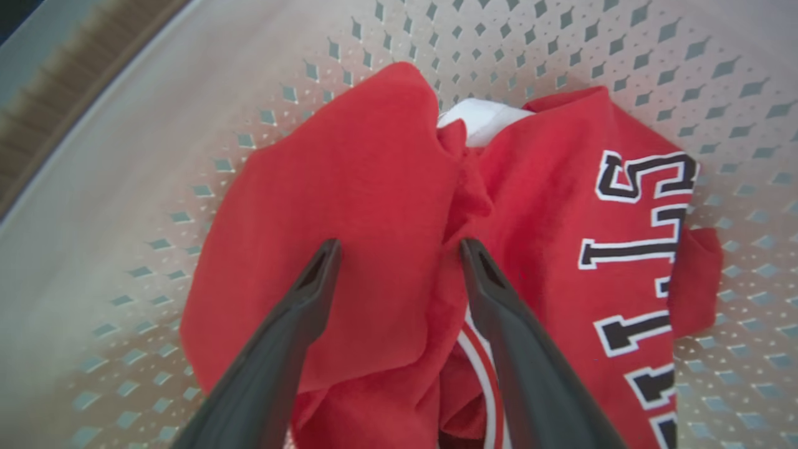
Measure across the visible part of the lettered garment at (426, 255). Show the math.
Actual span ≈ 23.5 cm
Edges: (200, 255), (722, 255)
Apparent span = 722 - 200 = 522 px
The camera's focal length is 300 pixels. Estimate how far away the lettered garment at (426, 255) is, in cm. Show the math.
Distance from the camera = focal length × actual span / apparent span = 300 × 23.5 / 522 = 13.5 cm
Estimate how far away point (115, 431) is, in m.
0.11
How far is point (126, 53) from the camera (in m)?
0.08
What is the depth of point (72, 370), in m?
0.10
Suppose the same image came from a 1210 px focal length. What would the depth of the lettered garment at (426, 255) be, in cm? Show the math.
Distance from the camera = focal length × actual span / apparent span = 1210 × 23.5 / 522 = 54.5 cm
